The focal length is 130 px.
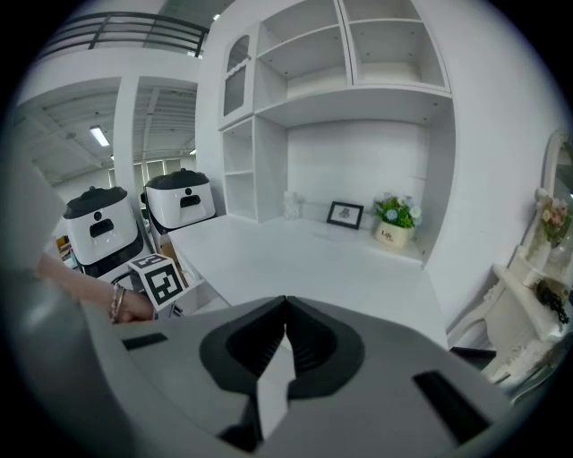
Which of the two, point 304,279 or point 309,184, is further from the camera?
point 309,184

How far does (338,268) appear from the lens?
338mm

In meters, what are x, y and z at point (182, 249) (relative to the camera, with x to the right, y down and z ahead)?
(-0.387, 0.071, 0.405)

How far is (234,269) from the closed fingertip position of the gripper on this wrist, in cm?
26.5

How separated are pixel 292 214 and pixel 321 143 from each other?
0.39 m

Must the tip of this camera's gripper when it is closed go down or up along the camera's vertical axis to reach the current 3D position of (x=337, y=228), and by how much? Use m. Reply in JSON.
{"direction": "up", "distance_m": 0.057}

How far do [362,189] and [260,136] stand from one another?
51.7 cm

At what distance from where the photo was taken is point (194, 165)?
4.43m

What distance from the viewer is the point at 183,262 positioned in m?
0.47

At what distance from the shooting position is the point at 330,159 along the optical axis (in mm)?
596

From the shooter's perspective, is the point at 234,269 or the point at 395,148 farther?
the point at 395,148

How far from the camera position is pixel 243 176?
806mm

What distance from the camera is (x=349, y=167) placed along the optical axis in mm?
561

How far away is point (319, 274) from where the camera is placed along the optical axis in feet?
1.05

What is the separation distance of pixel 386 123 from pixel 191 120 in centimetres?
383.4

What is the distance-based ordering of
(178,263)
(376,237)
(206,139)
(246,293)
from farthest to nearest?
(206,139) → (178,263) → (376,237) → (246,293)

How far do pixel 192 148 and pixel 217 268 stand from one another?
6.03 meters

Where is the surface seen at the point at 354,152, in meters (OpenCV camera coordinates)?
(0.293, -0.348, 0.525)

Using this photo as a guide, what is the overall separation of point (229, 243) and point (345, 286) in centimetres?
39.2

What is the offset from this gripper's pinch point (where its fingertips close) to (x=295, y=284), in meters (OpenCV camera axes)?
(0.018, 0.071, 0.181)

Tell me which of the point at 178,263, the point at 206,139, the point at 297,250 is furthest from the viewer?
the point at 206,139

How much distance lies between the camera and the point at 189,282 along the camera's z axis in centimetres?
54.1

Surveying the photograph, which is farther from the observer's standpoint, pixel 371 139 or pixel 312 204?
pixel 312 204

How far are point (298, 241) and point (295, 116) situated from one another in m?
0.55

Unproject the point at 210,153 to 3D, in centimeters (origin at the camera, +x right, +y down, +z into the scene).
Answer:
(-79.5, -76.6, 113.1)

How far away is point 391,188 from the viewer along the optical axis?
1.596ft

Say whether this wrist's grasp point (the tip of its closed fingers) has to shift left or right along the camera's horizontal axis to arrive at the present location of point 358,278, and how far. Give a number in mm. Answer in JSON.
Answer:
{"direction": "right", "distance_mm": 175}
